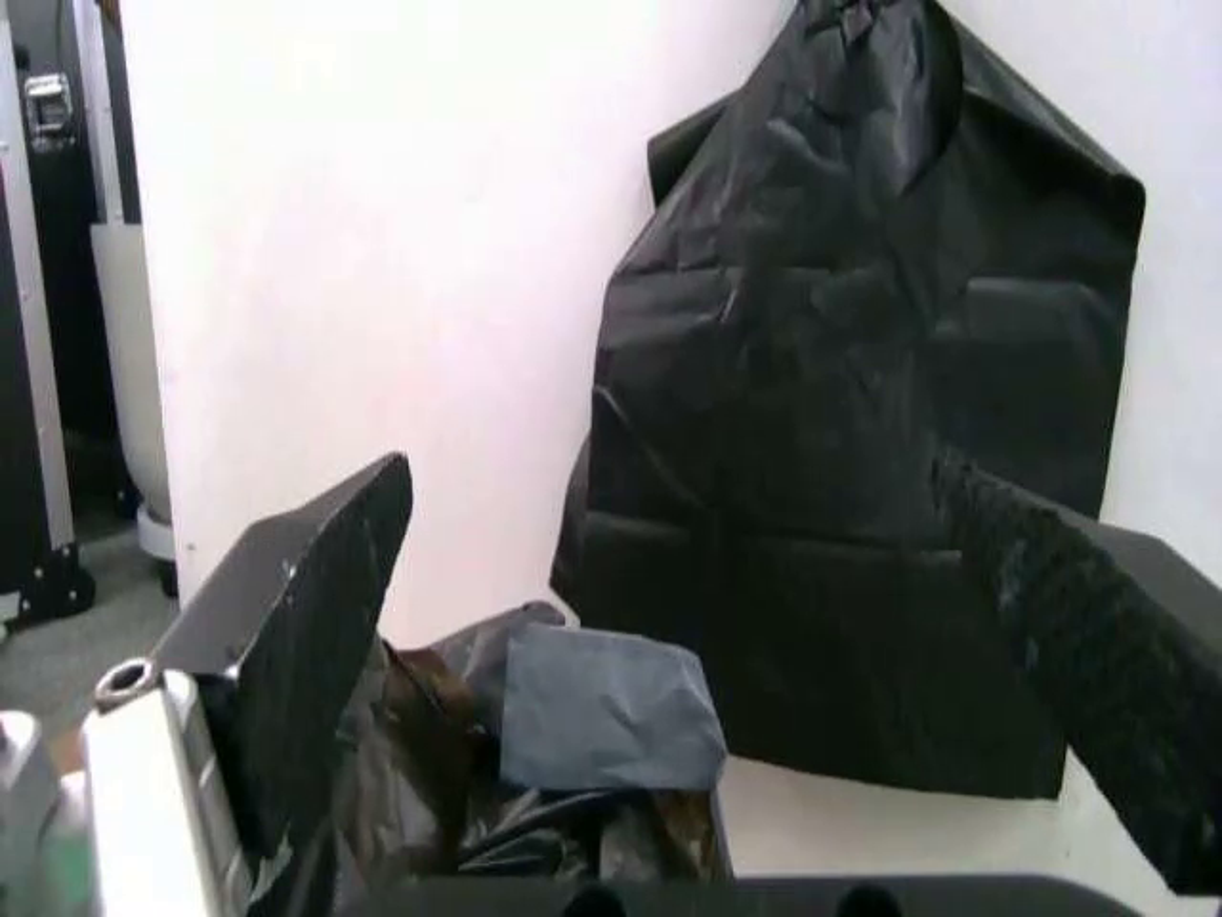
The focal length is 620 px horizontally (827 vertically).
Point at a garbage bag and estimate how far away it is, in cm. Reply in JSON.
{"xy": [881, 272], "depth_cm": 35.3}
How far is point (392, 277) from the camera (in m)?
0.540
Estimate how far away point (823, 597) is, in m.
0.381
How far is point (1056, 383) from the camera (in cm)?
33.9
